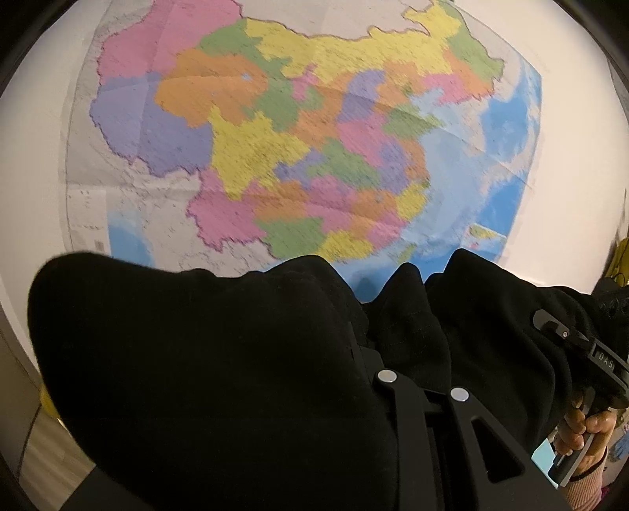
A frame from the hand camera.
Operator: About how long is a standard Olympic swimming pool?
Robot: A standard Olympic swimming pool is 50 metres long.
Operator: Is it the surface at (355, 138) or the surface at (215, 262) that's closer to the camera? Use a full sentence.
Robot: Of the surface at (355, 138) and the surface at (215, 262), the lower depth value goes to the surface at (355, 138).
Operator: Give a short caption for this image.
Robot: Black cloth held before a colourful map
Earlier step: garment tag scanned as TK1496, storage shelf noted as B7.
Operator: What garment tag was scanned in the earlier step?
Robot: TK1496
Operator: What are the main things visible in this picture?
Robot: A colourful map on a white surface, a black piece of cloth, black gripper parts and a person's hand holding a black device.
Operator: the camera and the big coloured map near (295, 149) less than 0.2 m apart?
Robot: No.
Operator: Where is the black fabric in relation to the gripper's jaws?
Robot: The black fabric is right next to the tips of the gripper's jaws, at the bottom centre of the view.
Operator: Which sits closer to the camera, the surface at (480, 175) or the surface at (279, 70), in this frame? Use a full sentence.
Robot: Comparing how far the surface at (480, 175) and the surface at (279, 70) are from the camera, the nearer is the surface at (279, 70).
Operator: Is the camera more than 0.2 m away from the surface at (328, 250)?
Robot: Yes.
